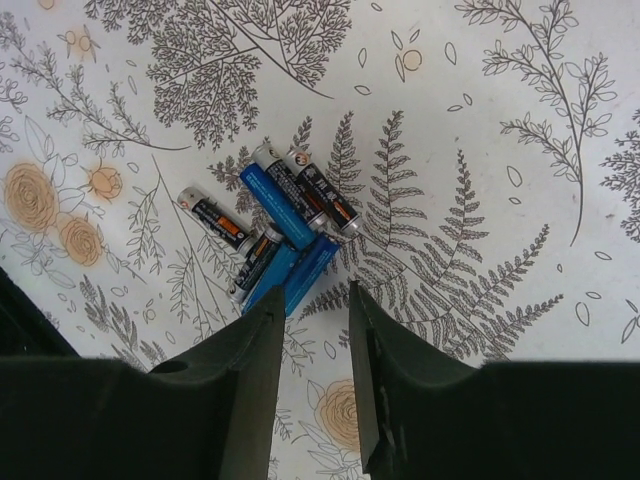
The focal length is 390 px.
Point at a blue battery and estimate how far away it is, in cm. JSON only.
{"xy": [265, 190], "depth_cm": 16.7}
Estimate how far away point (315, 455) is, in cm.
20.1
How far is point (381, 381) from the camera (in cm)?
7.4
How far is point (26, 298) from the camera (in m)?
0.24
